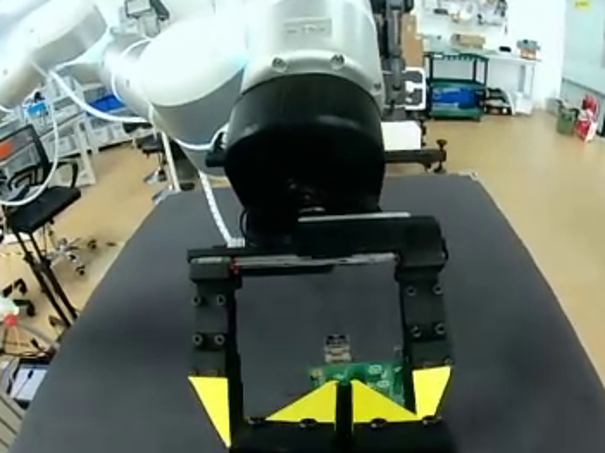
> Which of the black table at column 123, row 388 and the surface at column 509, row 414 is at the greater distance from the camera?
Comparing how far the black table at column 123, row 388 and the surface at column 509, row 414 are from the camera, the farther is the black table at column 123, row 388.
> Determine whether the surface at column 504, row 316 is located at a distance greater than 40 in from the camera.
No
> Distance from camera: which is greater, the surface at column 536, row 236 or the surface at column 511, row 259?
Between the surface at column 536, row 236 and the surface at column 511, row 259, the object deeper in the scene is the surface at column 536, row 236.
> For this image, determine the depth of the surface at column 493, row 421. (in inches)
Seen from the camera, the surface at column 493, row 421 lies at a depth of 10.4 in.
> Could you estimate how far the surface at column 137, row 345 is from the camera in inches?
In this image, the depth of the surface at column 137, row 345 is roughly 16.3 in.
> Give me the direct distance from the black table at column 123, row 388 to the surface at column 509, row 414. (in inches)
From the black table at column 123, row 388 to the surface at column 509, row 414 it is 16.3 in.
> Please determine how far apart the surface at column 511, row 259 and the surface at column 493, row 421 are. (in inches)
The straight-line distance between the surface at column 511, row 259 and the surface at column 493, row 421 is 10.4 in.
